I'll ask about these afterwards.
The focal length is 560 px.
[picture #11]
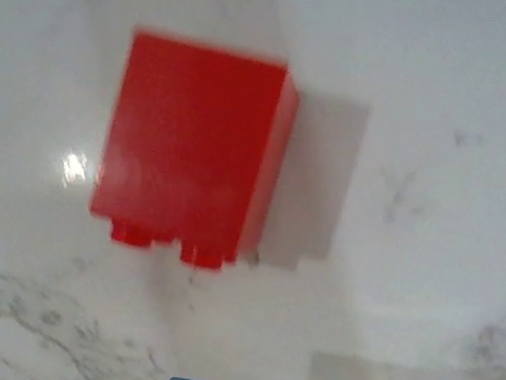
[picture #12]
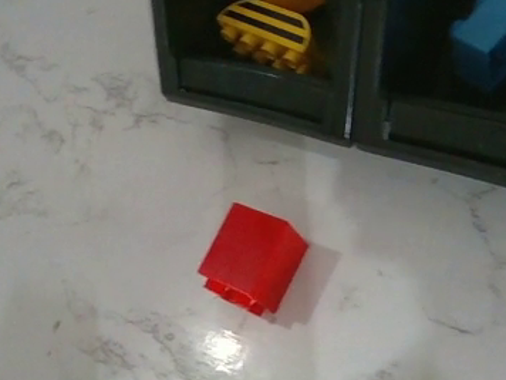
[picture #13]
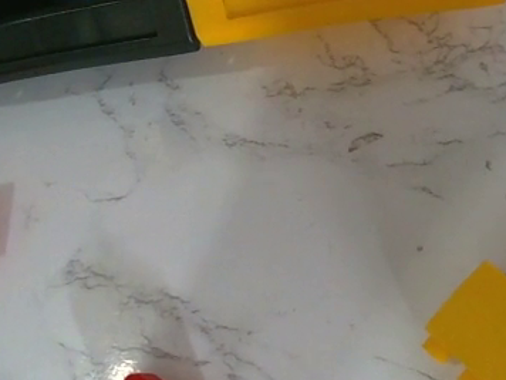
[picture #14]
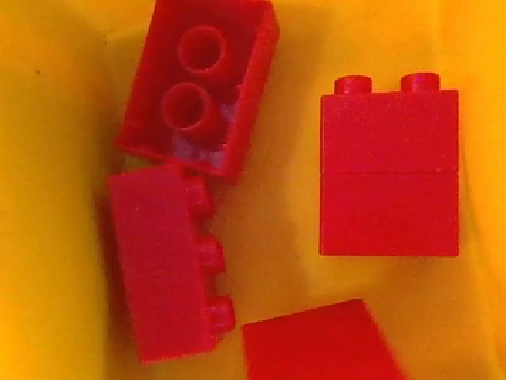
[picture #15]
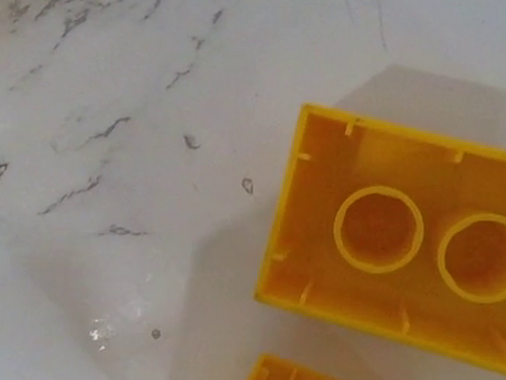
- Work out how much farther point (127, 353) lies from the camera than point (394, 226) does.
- ~2.7 centimeters
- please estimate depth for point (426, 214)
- ~9.2 centimeters
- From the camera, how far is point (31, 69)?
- ~11.9 centimeters
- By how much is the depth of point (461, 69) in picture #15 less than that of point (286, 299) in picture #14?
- 6.1 centimeters
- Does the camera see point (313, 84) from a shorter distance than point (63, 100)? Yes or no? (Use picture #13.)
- yes
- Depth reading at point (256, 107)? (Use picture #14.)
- ~15.9 centimeters
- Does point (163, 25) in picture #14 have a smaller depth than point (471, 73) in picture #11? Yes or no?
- no
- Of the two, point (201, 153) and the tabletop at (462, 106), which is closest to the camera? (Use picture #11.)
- point (201, 153)
